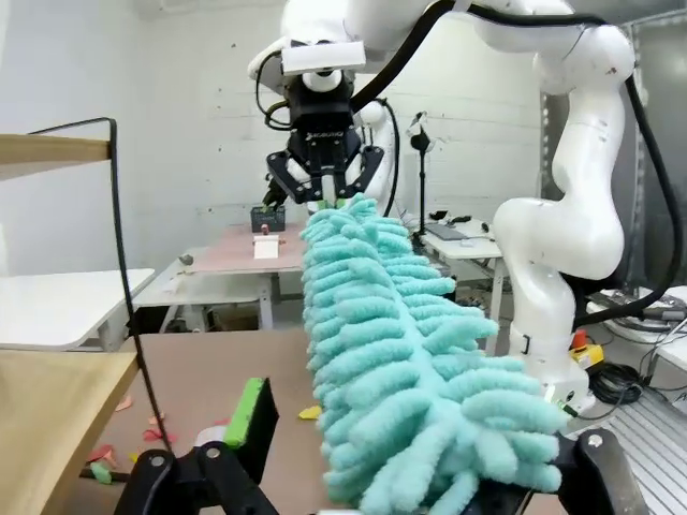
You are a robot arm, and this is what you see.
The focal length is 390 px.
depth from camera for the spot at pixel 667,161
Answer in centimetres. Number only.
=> 219.5
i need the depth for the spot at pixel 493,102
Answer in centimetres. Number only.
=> 336.4
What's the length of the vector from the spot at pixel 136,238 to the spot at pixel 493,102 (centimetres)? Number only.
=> 344.2
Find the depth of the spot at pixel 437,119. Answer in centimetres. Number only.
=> 329.4
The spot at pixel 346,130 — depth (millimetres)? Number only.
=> 415
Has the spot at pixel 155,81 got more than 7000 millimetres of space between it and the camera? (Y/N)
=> N
